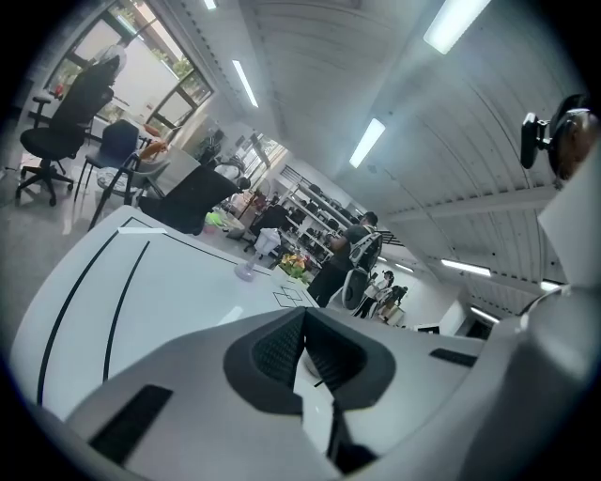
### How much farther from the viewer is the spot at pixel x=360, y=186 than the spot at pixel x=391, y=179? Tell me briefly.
Just about 0.95 metres.

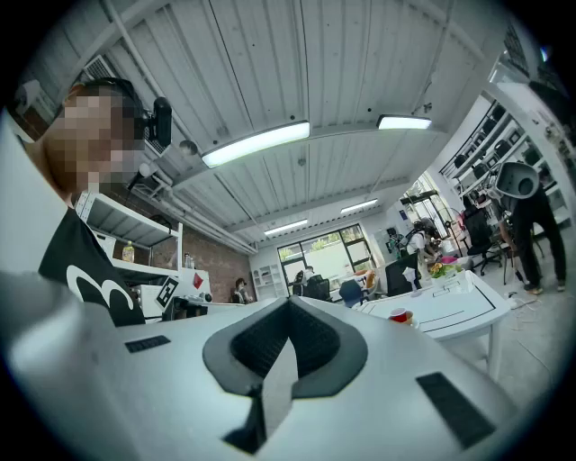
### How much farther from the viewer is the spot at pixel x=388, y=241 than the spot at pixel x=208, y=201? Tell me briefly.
Just about 1.67 metres.

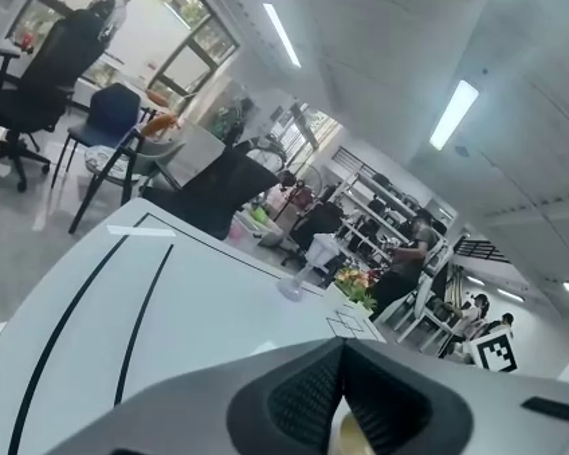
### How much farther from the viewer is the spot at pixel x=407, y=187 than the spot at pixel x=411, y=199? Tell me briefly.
Just about 0.73 metres.

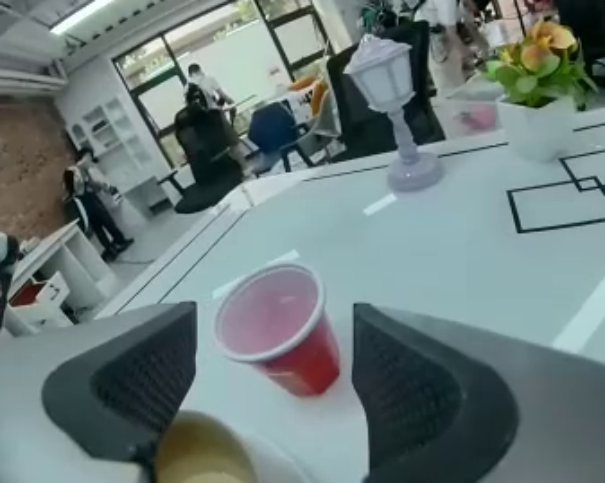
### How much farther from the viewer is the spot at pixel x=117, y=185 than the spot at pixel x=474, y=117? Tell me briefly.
Just about 1.74 metres.

